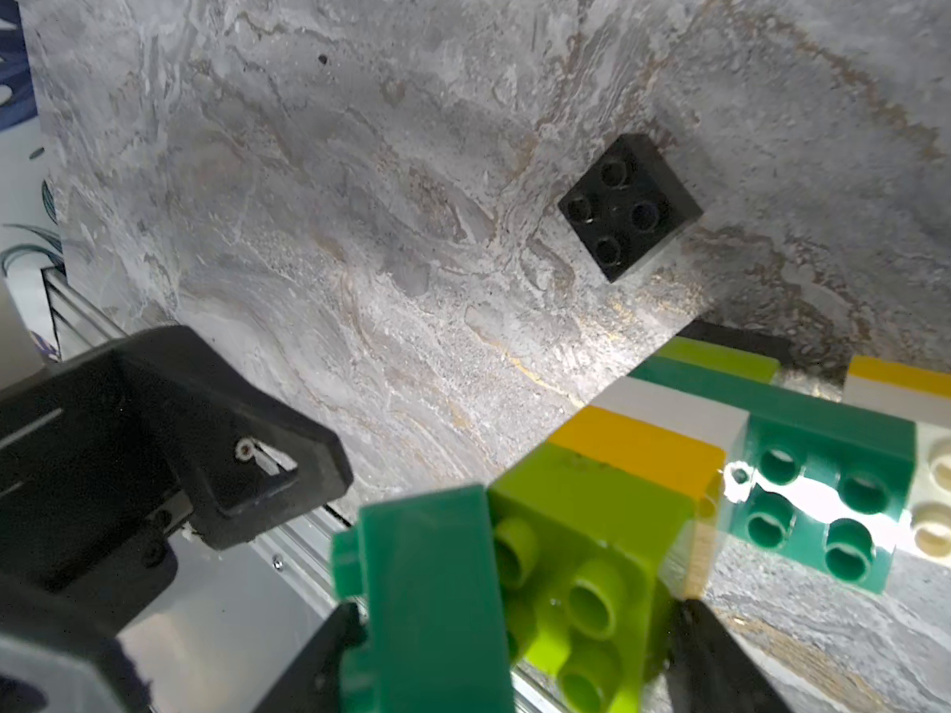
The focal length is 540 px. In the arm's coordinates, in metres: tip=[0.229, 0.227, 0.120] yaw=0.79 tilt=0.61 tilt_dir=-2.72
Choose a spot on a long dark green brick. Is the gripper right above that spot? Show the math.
Long dark green brick: at (428, 622)
Going straight down, the gripper lands at: (528, 632)
Gap right in the image ≈ -0.004 m
Gap up in the image ≈ 0.016 m
Image right, in the arm's axes = (cos(yaw), sin(yaw)) = (cos(0.79), sin(0.79)) = (0.704, 0.710)
Image up, in the arm's axes = (-sin(yaw), cos(yaw)) = (-0.710, 0.704)
Move = gap right × image right + gap up × image up = -0.004 × (0.704, 0.710) + 0.016 × (-0.710, 0.704) = (-0.014, 0.008) m
Goal = tip + move = (0.229, 0.227) + (-0.014, 0.008) = (0.215, 0.235) m
Length of the move = √((-0.014)² + 0.008²) = 0.016 m
Lined up (within 0.02 m)? 0.016 < 0.02, so yes
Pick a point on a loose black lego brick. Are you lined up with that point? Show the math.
Loose black lego brick: at (627, 205)
Going straight down, the gripper lands at: (528, 632)
Gap right in the image ≈ -0.025 m (measured parallel to the ground, though from here the point appears right of the landing spot)
Gap up in the image ≈ 0.065 m
Image right, in the arm's axes = (cos(yaw), sin(yaw)) = (cos(0.79), sin(0.79)) = (0.704, 0.710)
Image up, in the arm's axes = (-sin(yaw), cos(yaw)) = (-0.710, 0.704)
Move = gap right × image right + gap up × image up = -0.025 × (0.704, 0.710) + 0.065 × (-0.710, 0.704) = (-0.064, 0.028) m
Goal = tip + move = (0.229, 0.227) + (-0.064, 0.028) = (0.165, 0.255) m
Length of the move = √((-0.064)² + 0.028²) = 0.070 m
Lined up (within 0.02 m)? 0.070 ≥ 0.02, so no
